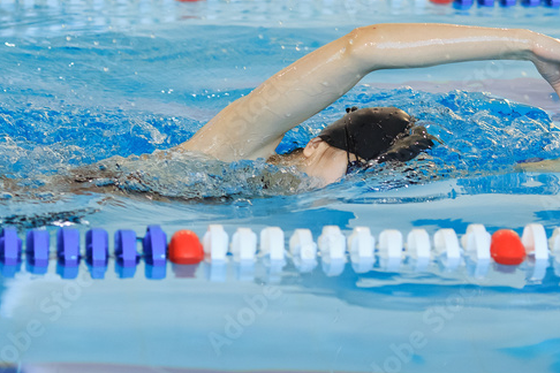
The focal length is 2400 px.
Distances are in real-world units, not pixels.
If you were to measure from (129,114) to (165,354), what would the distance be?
7.93 ft

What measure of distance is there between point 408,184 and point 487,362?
1.44 metres

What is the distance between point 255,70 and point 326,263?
104 inches

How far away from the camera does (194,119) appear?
749 cm

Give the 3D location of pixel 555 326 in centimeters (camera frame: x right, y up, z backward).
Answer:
(62, -31, -536)

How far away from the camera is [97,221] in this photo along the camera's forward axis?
6057mm

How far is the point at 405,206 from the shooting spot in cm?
631

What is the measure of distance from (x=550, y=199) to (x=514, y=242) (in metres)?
0.61

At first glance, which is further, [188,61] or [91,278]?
[188,61]

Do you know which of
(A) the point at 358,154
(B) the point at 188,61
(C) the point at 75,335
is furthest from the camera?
(B) the point at 188,61

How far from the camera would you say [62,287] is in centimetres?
555

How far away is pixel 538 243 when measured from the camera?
231 inches

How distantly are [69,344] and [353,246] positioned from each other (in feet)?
3.14

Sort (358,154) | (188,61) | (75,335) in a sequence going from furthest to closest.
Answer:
(188,61) → (358,154) → (75,335)

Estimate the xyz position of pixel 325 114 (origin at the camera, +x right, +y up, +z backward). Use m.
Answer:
(0.14, 0.23, -7.57)

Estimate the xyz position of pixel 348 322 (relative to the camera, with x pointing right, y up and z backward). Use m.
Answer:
(0.15, -0.30, -5.35)

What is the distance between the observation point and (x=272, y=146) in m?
5.95

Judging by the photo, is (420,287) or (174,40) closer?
(420,287)

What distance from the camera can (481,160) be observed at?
680 centimetres

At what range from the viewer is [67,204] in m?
6.11

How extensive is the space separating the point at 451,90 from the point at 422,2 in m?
1.57

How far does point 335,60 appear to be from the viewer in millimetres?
5408

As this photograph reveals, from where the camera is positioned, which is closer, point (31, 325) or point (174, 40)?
point (31, 325)
